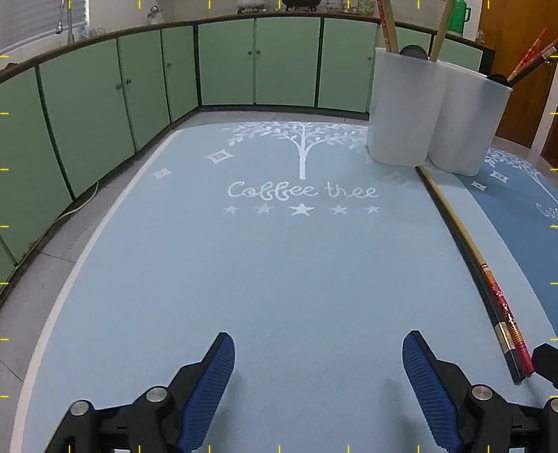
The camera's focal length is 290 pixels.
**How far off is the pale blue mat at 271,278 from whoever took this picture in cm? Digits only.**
17.6

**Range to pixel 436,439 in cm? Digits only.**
6.0

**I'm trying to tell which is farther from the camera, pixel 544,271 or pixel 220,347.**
pixel 544,271

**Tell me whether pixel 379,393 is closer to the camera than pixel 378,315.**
yes

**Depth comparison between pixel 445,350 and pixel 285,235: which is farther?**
pixel 285,235

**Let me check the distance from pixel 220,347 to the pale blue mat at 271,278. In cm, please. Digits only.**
7.8

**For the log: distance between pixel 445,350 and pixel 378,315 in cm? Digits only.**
4.5

